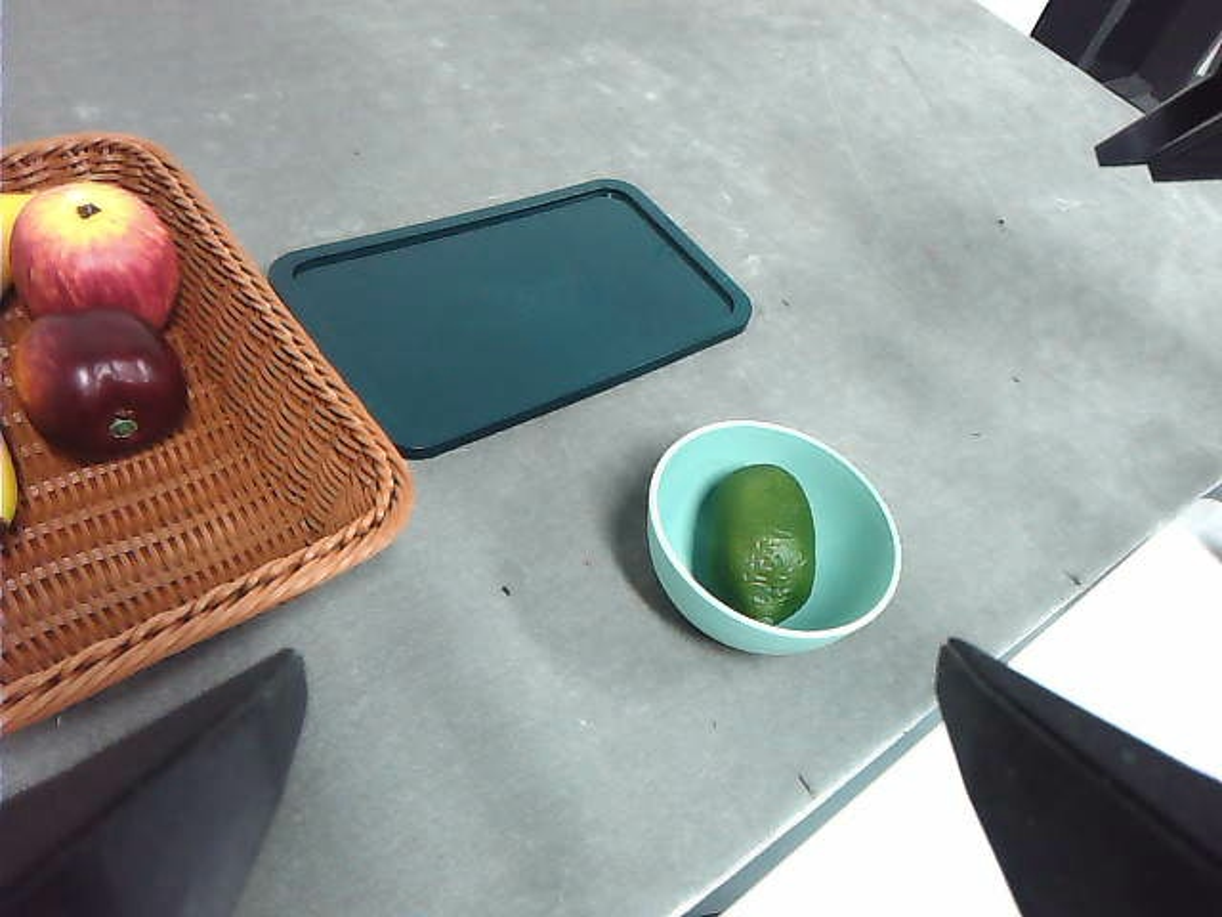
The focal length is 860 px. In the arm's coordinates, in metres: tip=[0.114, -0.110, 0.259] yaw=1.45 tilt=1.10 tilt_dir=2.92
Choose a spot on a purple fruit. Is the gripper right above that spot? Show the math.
Purple fruit: at (102, 379)
Spot straight below the gripper: below the picture
Gap right in the picture ~ -0.184 m
Gap up in the picture ~ 0.203 m
Picture right, in the arm's axes = (cos(yaw), sin(yaw)) = (cos(1.45), sin(1.45)) = (0.121, 0.993)
Picture up, in the arm's axes = (-sin(yaw), cos(yaw)) = (-0.993, 0.121)
Move = gap right * picture right + gap up * picture up = -0.184 * (0.121, 0.993) + 0.203 * (-0.993, 0.121) = (-0.224, -0.158) m
Goal = tip + move = (0.114, -0.110) + (-0.224, -0.158) = (-0.110, -0.268) m
Length of the move = sqrt((-0.224)**2 + (-0.158)**2) = 0.274 m
Lined up (within 0.02 m)? 0.274 >= 0.02, so no
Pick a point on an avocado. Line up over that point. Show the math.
Avocado: at (764, 541)
Spot straight below the gripper: below the picture
Gap right in the picture ~ 0.103 m
Gap up in the picture ~ 0.178 m
Picture right, in the arm's axes = (cos(yaw), sin(yaw)) = (cos(1.45), sin(1.45)) = (0.121, 0.993)
Picture up, in the arm's axes = (-sin(yaw), cos(yaw)) = (-0.993, 0.121)
Move = gap right * picture right + gap up * picture up = 0.103 * (0.121, 0.993) + 0.178 * (-0.993, 0.121) = (-0.164, 0.124) m
Goal = tip + move = (0.114, -0.110) + (-0.164, 0.124) = (-0.050, 0.014) m
Length of the move = sqrt((-0.164)**2 + 0.124**2) = 0.206 m
Lined up already (within 0.02 m)? 0.206 >= 0.02, so no
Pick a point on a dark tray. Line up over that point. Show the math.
Dark tray: at (506, 308)
Spot straight below the gripper: below the picture
Gap right in the picture ~ -0.028 m
Gap up in the picture ~ 0.354 m
Picture right, in the arm's axes = (cos(yaw), sin(yaw)) = (cos(1.45), sin(1.45)) = (0.121, 0.993)
Picture up, in the arm's axes = (-sin(yaw), cos(yaw)) = (-0.993, 0.121)
Move = gap right * picture right + gap up * picture up = -0.028 * (0.121, 0.993) + 0.354 * (-0.993, 0.121) = (-0.355, 0.015) m
Goal = tip + move = (0.114, -0.110) + (-0.355, 0.015) = (-0.241, -0.095) m
Length of the move = sqrt((-0.355)**2 + 0.015**2) = 0.355 m
Lined up already (within 0.02 m)? 0.355 >= 0.02, so no
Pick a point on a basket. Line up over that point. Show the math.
Basket: at (251, 497)
Spot straight below the gripper: below the picture
Gap right in the picture ~ -0.129 m
Gap up in the picture ~ 0.192 m
Picture right, in the arm's axes = (cos(yaw), sin(yaw)) = (cos(1.45), sin(1.45)) = (0.121, 0.993)
Picture up, in the arm's axes = (-sin(yaw), cos(yaw)) = (-0.993, 0.121)
Move = gap right * picture right + gap up * picture up = -0.129 * (0.121, 0.993) + 0.192 * (-0.993, 0.121) = (-0.206, -0.105) m
Goal = tip + move = (0.114, -0.110) + (-0.206, -0.105) = (-0.092, -0.215) m
Length of the move = sqrt((-0.206)**2 + (-0.105)**2) = 0.231 m
Lined up already (within 0.02 m)? 0.231 >= 0.02, so no
